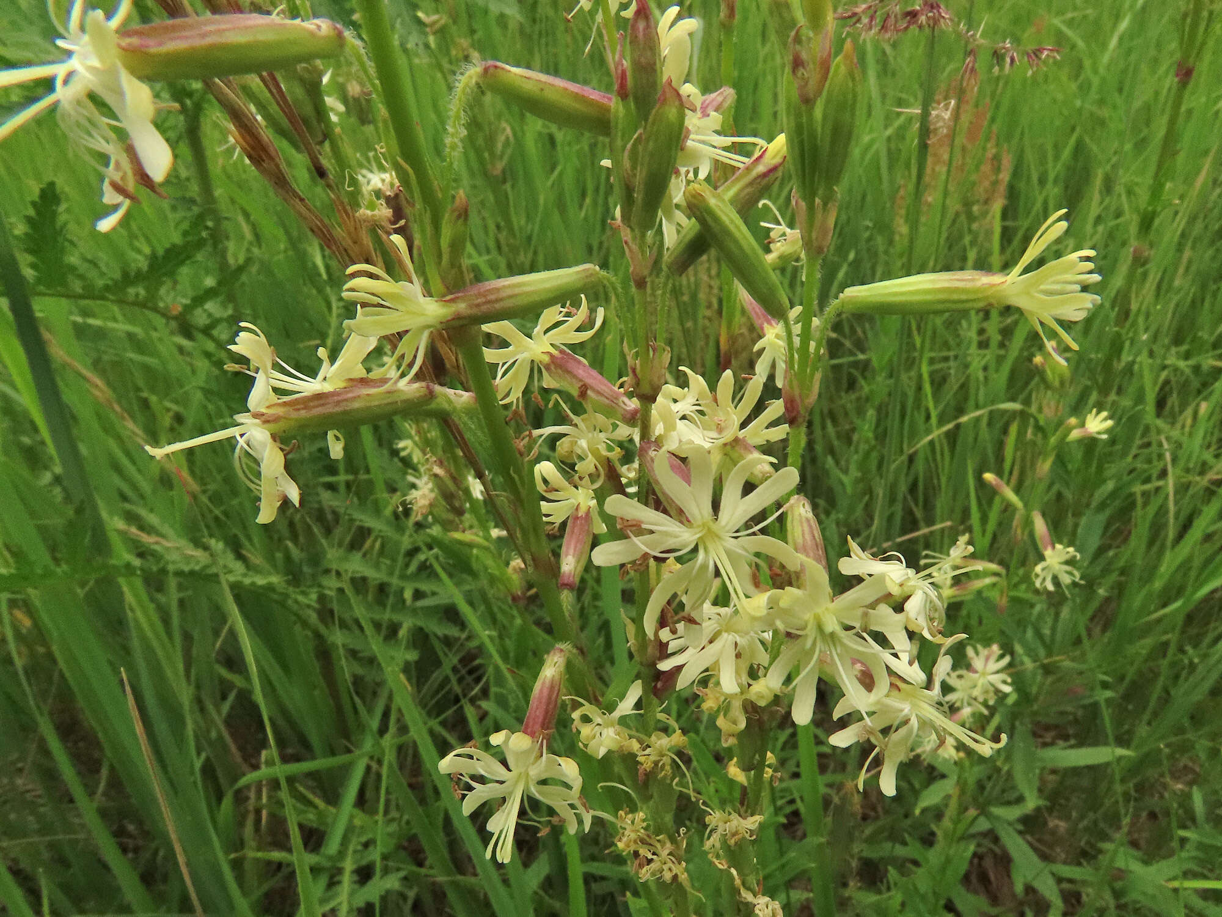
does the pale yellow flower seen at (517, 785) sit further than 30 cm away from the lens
no
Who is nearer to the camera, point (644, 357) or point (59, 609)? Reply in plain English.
Of point (644, 357) and point (59, 609), the one in front from the camera's view is point (644, 357).
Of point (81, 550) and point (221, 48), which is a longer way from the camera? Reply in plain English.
Of point (81, 550) and point (221, 48), the camera is farther from point (81, 550).
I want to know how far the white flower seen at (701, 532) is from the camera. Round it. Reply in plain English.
Seen from the camera, the white flower seen at (701, 532) lies at a depth of 11 cm.
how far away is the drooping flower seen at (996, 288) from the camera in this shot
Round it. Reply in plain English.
Looking through the camera, the drooping flower seen at (996, 288) is about 13 cm away.
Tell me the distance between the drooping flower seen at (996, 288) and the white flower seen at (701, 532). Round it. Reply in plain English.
The drooping flower seen at (996, 288) and the white flower seen at (701, 532) are 5 cm apart.
